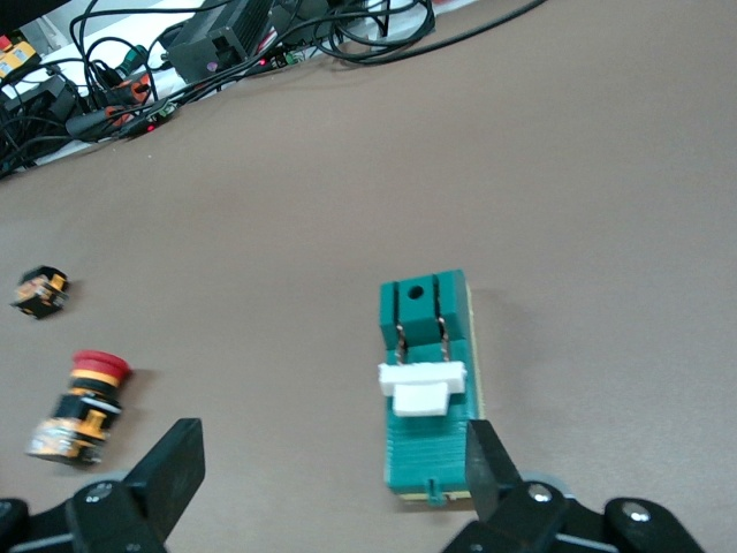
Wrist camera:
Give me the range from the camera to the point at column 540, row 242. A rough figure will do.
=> around 281 millimeters
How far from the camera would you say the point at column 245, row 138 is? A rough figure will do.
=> around 513 millimeters
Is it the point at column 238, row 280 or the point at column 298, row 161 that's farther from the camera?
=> the point at column 298, row 161
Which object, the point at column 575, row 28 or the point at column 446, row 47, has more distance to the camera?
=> the point at column 446, row 47
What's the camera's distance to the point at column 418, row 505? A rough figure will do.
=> around 217 millimeters
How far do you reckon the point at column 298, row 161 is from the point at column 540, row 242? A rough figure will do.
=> around 257 millimeters
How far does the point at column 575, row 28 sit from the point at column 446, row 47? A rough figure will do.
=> around 126 millimeters
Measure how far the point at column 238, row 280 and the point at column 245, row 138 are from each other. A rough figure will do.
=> around 222 millimeters
